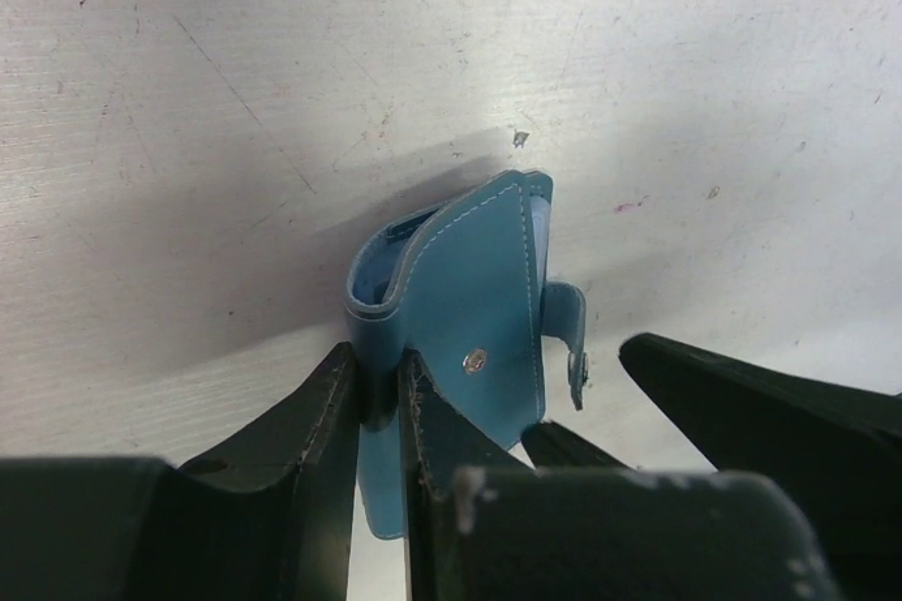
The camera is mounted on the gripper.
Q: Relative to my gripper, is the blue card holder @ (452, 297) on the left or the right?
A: Hmm, right.
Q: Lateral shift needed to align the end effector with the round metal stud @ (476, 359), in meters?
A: I'd say 0.028 m to the right.
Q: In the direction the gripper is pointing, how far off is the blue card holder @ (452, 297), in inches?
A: The blue card holder @ (452, 297): 0.4 in.
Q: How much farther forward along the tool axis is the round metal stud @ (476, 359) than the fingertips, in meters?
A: That'd be 0.008 m.
